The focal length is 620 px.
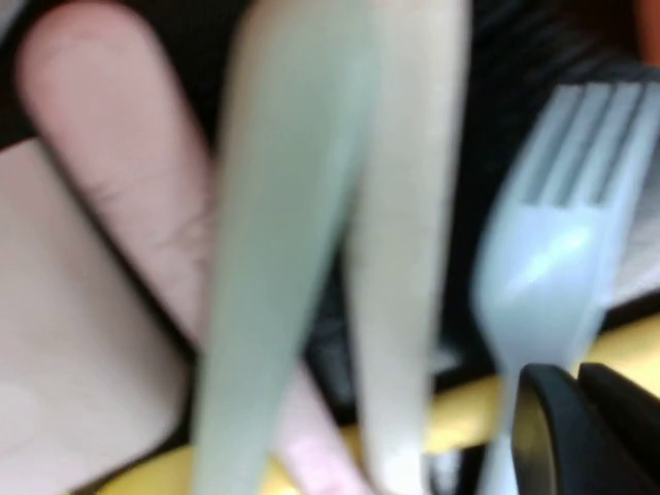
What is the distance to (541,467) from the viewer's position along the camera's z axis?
9.5cm

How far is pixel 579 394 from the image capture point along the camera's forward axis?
97 mm

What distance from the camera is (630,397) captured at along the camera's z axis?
96 millimetres

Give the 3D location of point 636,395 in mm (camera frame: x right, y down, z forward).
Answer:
(48, 22, 97)

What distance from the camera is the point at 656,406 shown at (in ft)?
0.306

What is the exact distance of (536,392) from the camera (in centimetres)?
10.1

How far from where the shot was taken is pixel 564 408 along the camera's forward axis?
0.093 meters

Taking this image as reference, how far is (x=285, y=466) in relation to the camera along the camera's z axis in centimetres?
13.2

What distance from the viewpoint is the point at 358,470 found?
13.6 cm

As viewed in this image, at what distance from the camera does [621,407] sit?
0.095 m
